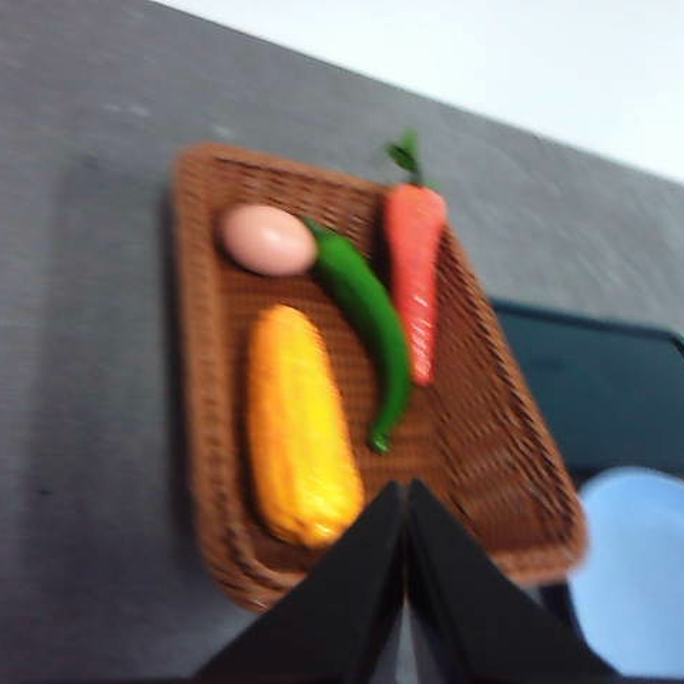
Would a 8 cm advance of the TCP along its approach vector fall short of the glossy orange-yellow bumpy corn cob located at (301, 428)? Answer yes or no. Yes.
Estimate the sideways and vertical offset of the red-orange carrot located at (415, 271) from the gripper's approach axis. 0.2 in right, 1.4 in down.
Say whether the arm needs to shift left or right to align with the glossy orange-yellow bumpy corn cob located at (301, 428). Left.
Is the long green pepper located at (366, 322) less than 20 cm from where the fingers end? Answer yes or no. No.
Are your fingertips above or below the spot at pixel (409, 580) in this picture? Above.
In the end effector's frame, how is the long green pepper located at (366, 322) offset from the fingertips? 1.0 in left, 2.5 in down, 11.4 in forward.
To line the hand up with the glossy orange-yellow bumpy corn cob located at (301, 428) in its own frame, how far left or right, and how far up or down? 2.0 in left, 2.9 in down.
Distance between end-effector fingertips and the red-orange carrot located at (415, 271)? 12.6 in.
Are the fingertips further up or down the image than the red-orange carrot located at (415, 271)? Down.
